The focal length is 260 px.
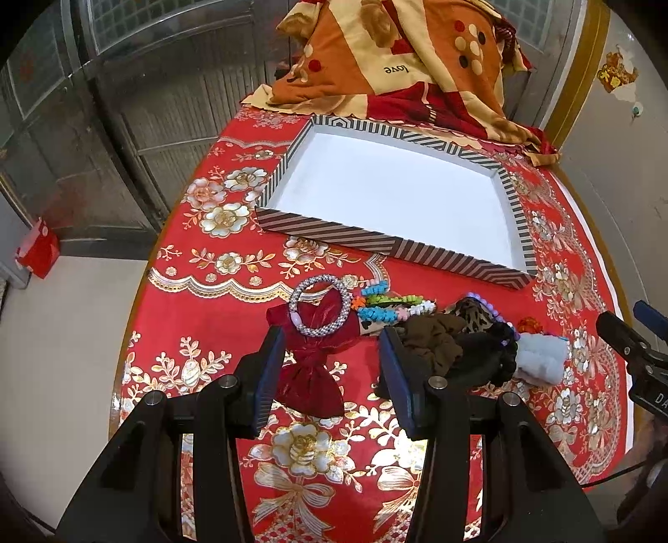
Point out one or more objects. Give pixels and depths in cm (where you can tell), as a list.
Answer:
- pale blue scrunchie (541, 359): 18.1 cm
- silver beaded bracelet (320, 307)
- dark red velvet bow (311, 376): 19.2 cm
- red bag (38, 249)
- colourful bead strand (388, 307)
- white floor (77, 362)

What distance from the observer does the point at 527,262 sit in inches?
9.75

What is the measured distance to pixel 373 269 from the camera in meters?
0.26

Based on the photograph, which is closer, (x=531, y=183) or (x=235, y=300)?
(x=235, y=300)

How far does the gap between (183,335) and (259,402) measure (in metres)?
0.19

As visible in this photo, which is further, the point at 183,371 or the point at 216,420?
the point at 183,371

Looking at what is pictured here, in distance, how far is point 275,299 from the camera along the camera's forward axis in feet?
0.79

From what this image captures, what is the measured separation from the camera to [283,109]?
436 millimetres

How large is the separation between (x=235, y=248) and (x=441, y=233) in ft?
0.79

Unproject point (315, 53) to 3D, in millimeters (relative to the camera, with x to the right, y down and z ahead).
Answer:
(-32, -461, 393)

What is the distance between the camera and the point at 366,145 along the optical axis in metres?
0.37

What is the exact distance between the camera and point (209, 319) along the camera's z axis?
0.23 meters

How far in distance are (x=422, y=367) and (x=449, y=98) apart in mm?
588

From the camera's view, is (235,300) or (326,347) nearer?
(326,347)

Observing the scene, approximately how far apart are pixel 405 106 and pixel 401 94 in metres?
0.05

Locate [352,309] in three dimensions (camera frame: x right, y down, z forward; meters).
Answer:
(0.019, 0.031, 0.215)

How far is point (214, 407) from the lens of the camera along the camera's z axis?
6.4 centimetres

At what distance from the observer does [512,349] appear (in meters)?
0.16
